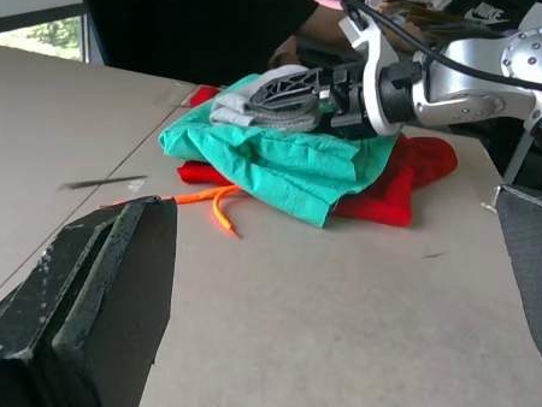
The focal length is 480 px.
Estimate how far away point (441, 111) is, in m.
0.350
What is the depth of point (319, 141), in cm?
38.3
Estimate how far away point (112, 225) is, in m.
0.076
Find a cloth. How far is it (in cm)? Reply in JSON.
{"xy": [299, 172], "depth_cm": 38.5}
